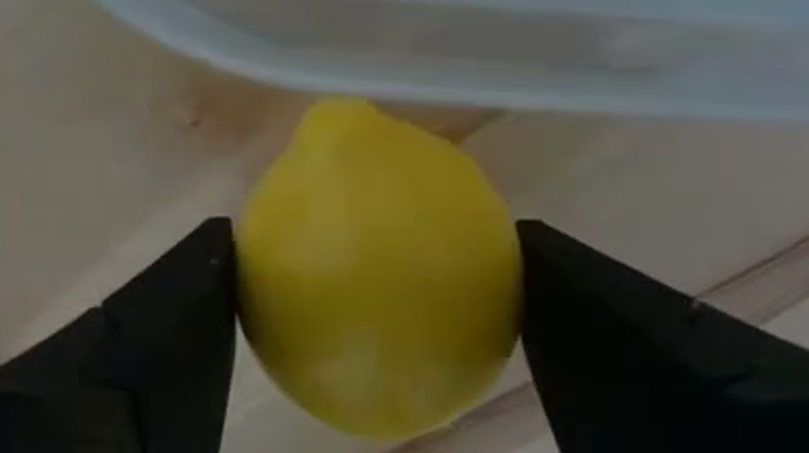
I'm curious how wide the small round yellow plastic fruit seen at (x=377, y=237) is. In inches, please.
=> 1.7 in
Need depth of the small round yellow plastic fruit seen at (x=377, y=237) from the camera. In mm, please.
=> 87 mm
